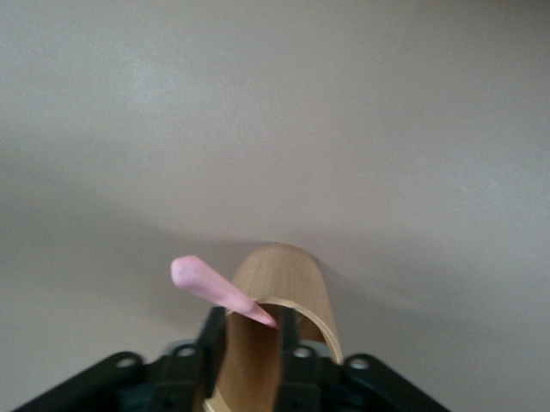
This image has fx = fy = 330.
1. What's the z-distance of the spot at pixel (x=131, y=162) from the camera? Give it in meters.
0.29 m
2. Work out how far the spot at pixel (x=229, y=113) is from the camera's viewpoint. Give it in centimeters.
28 cm
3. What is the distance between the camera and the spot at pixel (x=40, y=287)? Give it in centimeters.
31 cm
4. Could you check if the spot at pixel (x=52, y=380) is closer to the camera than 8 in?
Nope
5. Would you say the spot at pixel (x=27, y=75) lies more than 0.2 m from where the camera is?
Yep
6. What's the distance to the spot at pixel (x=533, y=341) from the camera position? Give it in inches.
12 in
